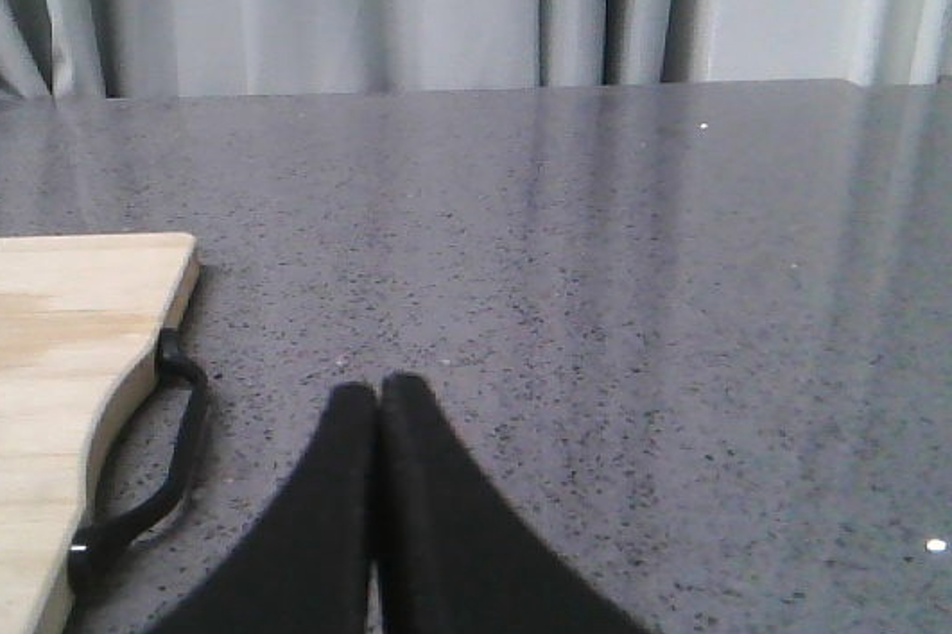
The black handle near x=187, y=443 lies ahead of the gripper tips, along the gripper axis, by 12.0 centimetres.
Seen from the wrist camera, the black handle near x=187, y=443 is offset from the fingertips by 5.7 centimetres left.
